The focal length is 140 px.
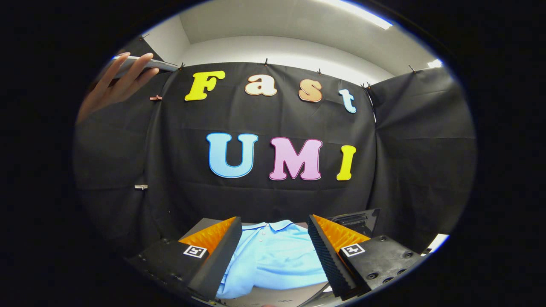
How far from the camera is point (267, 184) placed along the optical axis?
874mm

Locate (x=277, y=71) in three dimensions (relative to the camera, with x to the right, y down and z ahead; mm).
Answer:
(8, -790, 896)

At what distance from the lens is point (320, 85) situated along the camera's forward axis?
0.972 metres

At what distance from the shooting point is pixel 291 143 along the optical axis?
0.910m

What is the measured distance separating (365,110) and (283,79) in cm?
84.4

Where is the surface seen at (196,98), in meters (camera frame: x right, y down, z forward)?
(-0.554, -0.479, 0.761)

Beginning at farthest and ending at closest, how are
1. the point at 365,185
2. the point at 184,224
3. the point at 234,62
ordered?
1. the point at 365,185
2. the point at 234,62
3. the point at 184,224

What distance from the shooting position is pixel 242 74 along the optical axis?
0.837 m

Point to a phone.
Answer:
[160, 66]

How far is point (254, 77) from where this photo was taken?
85.6cm

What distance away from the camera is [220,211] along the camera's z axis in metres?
0.804

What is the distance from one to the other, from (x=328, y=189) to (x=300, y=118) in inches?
24.23

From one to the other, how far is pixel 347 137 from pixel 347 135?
0.012 meters

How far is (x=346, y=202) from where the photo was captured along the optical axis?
98.9 cm

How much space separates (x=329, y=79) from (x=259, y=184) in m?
1.177

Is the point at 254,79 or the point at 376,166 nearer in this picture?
the point at 254,79

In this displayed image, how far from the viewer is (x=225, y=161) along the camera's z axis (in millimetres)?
813

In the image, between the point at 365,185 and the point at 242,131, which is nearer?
the point at 242,131
